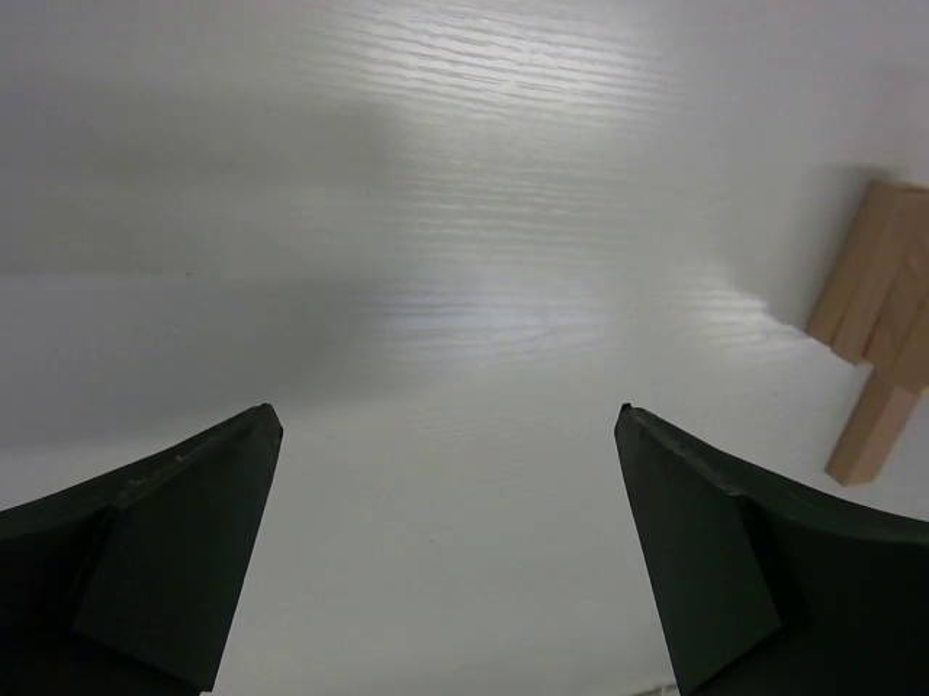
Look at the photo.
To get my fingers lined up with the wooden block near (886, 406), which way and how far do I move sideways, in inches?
right by 9.4
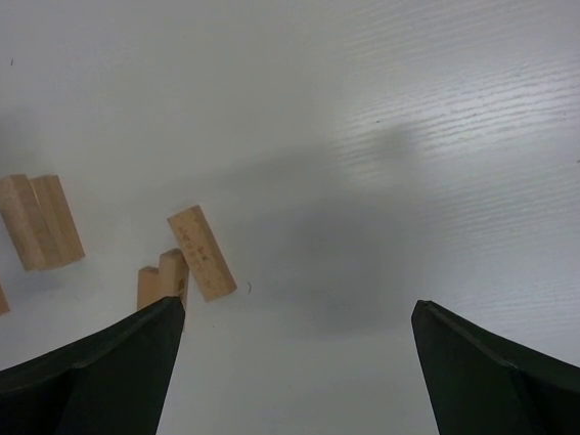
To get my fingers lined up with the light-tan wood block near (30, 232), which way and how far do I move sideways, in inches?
left by 8.3
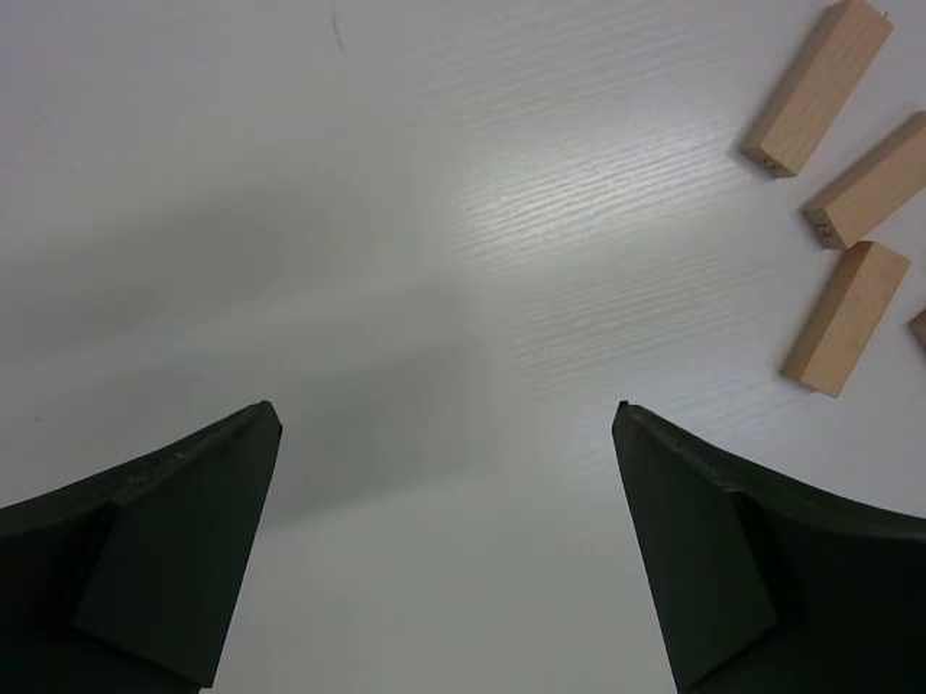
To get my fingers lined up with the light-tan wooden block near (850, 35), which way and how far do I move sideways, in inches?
right by 6.9
